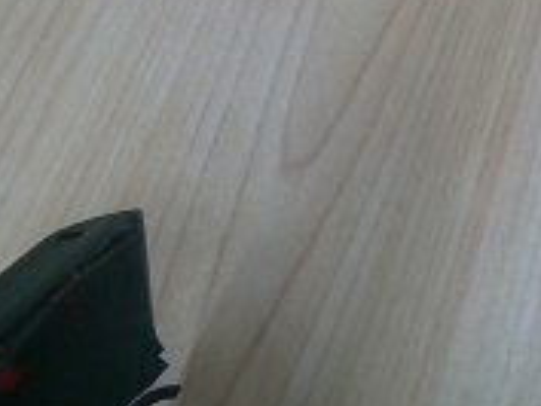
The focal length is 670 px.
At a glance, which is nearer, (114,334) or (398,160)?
(114,334)

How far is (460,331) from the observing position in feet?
0.342

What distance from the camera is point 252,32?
134 millimetres

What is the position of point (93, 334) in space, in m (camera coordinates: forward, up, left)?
(0.081, -0.015, 0.020)

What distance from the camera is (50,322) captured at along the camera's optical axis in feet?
0.241

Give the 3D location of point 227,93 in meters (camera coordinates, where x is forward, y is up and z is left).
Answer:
(0.130, 0.021, 0.008)

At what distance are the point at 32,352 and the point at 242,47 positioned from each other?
0.080 metres

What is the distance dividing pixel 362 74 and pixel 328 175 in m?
0.022

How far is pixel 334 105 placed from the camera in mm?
125

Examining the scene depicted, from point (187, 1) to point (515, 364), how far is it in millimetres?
95

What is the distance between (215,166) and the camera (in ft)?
0.406

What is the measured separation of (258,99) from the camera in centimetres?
12.8

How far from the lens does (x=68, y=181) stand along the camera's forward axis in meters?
0.128

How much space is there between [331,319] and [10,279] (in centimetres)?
5.0

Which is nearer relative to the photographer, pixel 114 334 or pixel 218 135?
pixel 114 334

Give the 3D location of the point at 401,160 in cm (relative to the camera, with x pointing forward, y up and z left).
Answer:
(11.8, 0.8, -2.4)

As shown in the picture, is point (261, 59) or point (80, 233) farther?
point (261, 59)

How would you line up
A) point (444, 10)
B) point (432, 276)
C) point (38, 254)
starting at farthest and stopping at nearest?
point (444, 10) → point (432, 276) → point (38, 254)

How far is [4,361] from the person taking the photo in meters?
0.066

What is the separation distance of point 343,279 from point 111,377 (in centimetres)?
4.2

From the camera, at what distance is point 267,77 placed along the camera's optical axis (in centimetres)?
13.0

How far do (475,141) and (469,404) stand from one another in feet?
0.153

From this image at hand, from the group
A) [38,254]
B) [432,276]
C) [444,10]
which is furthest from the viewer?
[444,10]
